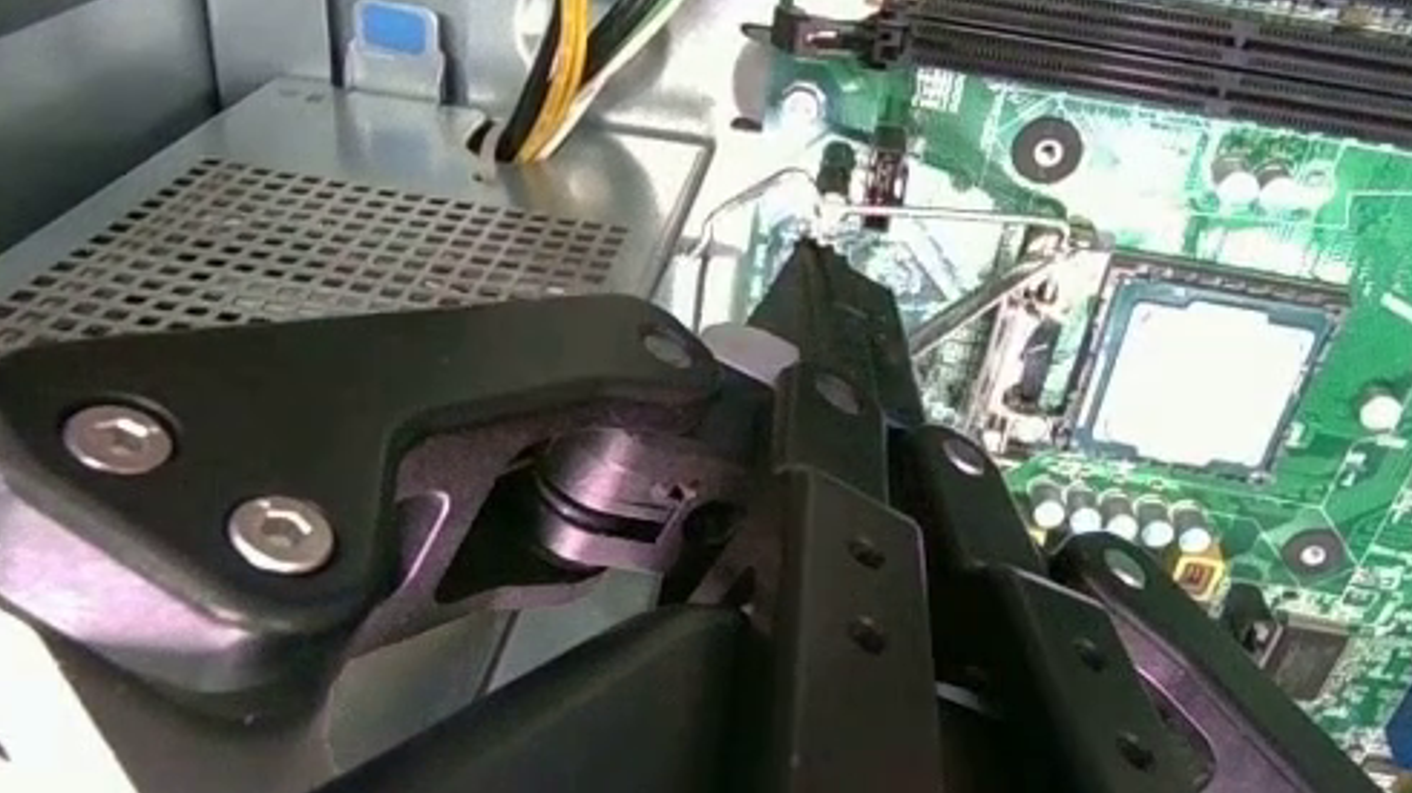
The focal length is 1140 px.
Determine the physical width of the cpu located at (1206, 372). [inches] 1.5
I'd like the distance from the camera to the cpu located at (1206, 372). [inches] 8.3
